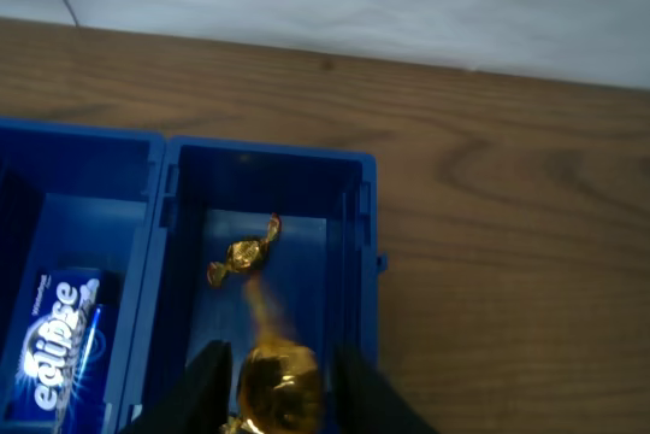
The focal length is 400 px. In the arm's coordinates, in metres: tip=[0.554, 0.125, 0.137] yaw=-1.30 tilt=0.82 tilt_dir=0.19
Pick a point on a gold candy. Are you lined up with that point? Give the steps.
Gold candy: at (247, 252)
Spot straight below the gripper: (288, 341)
Gap right in the picture ≈ -0.015 m
Gap up in the picture ≈ 0.056 m
Picture right, in the arm's axes = (cos(yaw), sin(yaw)) = (cos(-1.30), sin(-1.30)) = (0.267, -0.964)
Picture up, in the arm's axes = (-sin(yaw), cos(yaw)) = (0.964, 0.267)
Move = gap right × picture right + gap up × picture up = -0.015 × (0.267, -0.964) + 0.056 × (0.964, 0.267) = (0.050, 0.029) m
New position = tip + move = (0.554, 0.125) + (0.050, 0.029) = (0.604, 0.154) m
Distance to move = √(0.050² + 0.029²) = 0.058 m
Lined up (within 0.02 m)? 0.058 ≥ 0.02, so no
